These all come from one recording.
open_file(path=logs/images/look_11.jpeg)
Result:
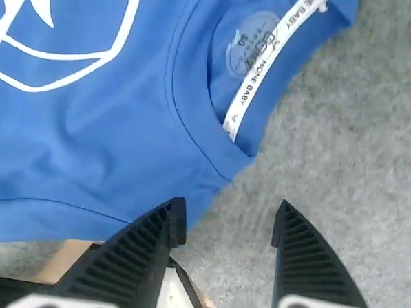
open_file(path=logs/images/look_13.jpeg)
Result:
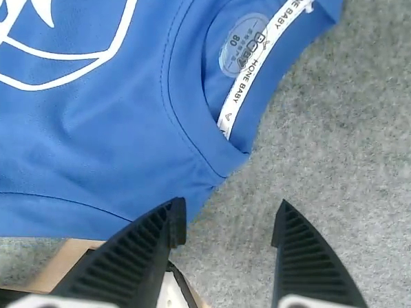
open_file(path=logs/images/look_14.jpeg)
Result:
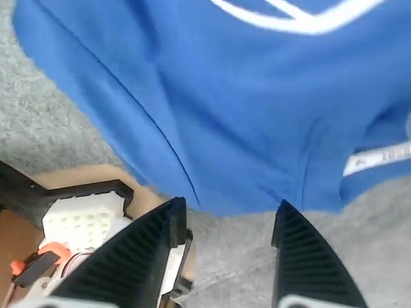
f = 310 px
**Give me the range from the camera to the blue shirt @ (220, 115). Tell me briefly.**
Around 16.2 cm.

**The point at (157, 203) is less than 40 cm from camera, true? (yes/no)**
yes

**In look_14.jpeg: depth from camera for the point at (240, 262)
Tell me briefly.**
23.2 cm from the camera.

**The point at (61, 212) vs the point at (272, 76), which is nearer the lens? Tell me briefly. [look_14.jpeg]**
The point at (272, 76).

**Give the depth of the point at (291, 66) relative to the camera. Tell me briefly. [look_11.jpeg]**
Estimated at 17.9 cm.

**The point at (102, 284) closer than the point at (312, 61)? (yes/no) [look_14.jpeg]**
yes

